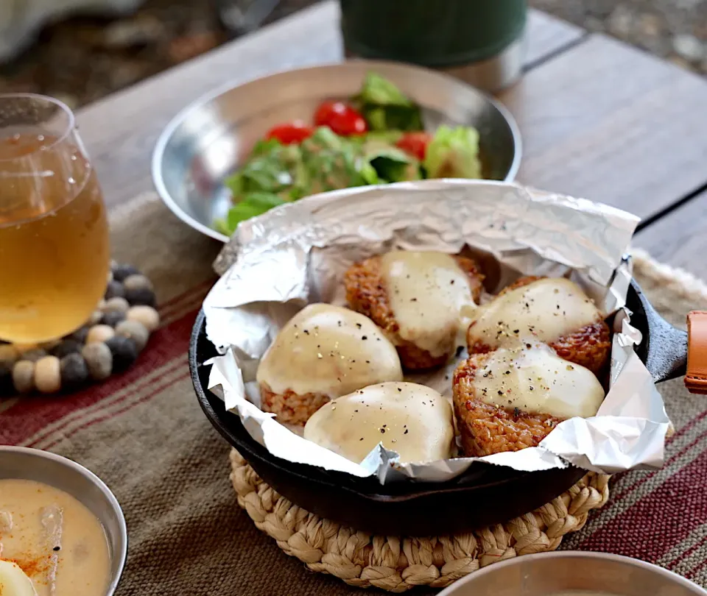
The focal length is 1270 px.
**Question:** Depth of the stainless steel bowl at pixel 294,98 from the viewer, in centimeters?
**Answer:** 87.5 centimeters

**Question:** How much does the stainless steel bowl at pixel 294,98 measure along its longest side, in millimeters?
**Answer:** 233 millimeters

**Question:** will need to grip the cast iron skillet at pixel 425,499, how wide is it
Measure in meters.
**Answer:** 0.176 meters

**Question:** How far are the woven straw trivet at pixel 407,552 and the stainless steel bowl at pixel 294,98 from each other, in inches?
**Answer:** 16.5 inches

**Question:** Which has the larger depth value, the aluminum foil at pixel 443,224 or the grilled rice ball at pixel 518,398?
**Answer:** the aluminum foil

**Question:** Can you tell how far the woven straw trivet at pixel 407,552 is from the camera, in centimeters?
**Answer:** 54.1 centimeters

